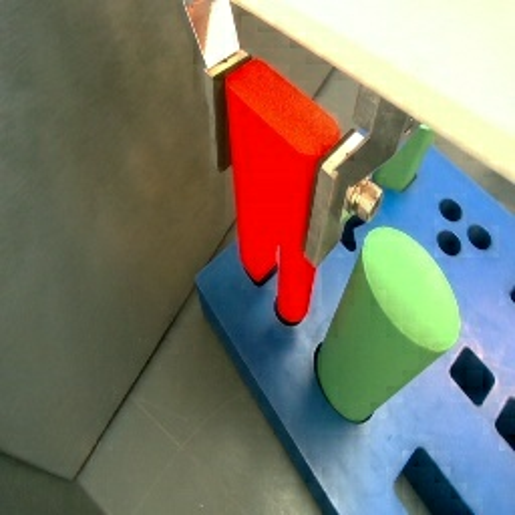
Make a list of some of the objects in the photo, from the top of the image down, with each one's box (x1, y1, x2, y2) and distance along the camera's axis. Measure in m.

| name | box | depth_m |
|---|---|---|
| green peg | [374, 125, 435, 191] | 0.253 |
| blue peg board | [197, 149, 515, 515] | 0.192 |
| green cylinder | [316, 227, 461, 422] | 0.114 |

